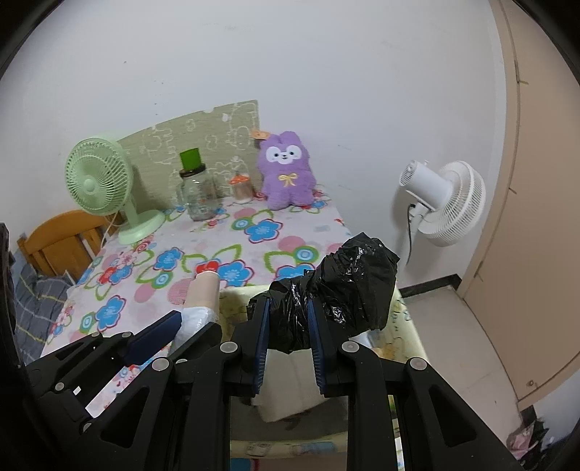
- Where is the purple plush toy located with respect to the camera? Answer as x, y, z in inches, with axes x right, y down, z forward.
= [-0.5, -8.8, 20.8]
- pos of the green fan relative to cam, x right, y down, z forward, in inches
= [-17.6, -5.3, 15.1]
